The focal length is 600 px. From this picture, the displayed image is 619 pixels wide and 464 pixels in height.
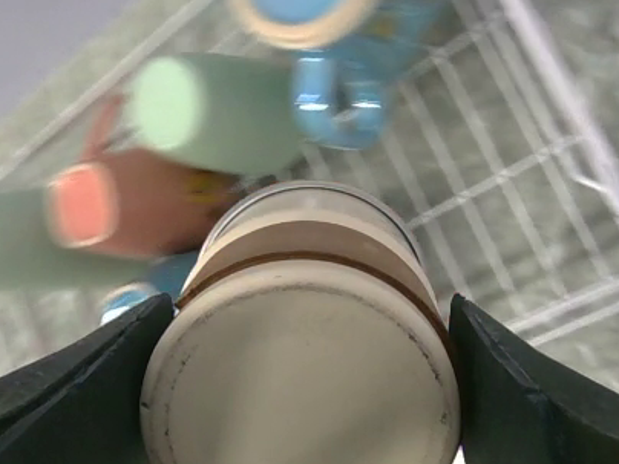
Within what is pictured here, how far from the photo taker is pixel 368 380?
0.12m

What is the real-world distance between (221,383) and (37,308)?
1.807ft

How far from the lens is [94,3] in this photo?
0.52 m

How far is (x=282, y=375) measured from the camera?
118 millimetres

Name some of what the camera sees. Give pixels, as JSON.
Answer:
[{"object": "brown band", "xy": [307, 244]}]

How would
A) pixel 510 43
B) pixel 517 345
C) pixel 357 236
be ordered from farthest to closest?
pixel 510 43
pixel 357 236
pixel 517 345

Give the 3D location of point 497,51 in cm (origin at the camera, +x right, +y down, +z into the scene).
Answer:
(12.5, -12.0, 39.7)

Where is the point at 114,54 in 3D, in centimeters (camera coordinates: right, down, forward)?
(-17.4, -15.9, 54.3)

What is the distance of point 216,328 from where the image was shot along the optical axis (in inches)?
4.56

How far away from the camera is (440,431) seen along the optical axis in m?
0.12

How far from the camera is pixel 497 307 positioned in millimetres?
406

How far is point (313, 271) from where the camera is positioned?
11.4cm

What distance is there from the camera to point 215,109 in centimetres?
32.9

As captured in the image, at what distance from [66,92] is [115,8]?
0.10 metres

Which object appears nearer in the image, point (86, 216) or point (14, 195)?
point (86, 216)

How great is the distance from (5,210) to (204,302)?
1.056 feet

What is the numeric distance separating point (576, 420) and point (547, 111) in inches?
13.72

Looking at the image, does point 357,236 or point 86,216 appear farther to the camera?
point 86,216
